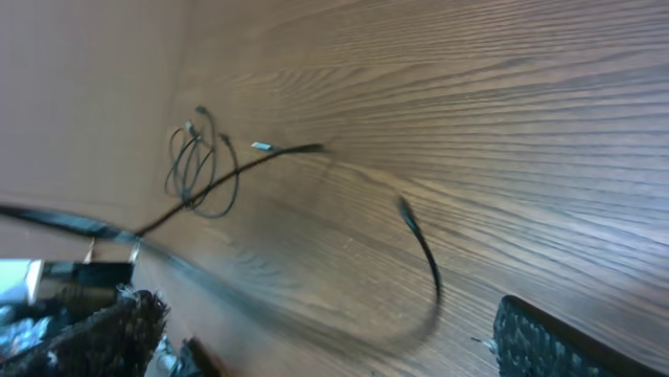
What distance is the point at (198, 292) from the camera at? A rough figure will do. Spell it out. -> twenty-five inches
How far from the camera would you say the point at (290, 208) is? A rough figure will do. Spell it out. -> nineteen inches
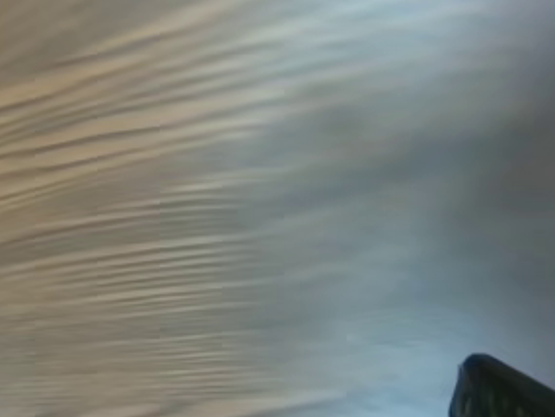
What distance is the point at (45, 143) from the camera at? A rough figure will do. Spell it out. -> eleven inches
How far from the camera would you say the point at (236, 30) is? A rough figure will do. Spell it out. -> nine inches
